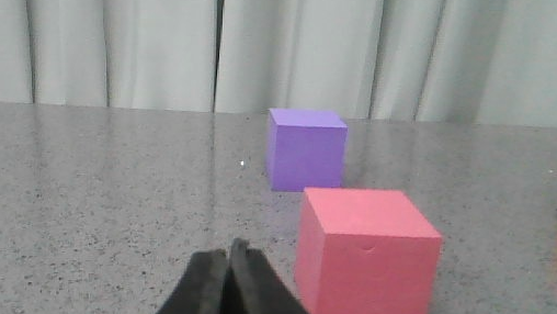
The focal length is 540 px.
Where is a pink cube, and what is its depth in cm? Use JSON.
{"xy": [368, 250], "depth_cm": 27.7}
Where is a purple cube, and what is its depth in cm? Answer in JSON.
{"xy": [305, 138], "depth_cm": 46.2}
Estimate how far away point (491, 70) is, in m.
0.724
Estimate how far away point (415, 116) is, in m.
0.743
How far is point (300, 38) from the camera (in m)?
0.695
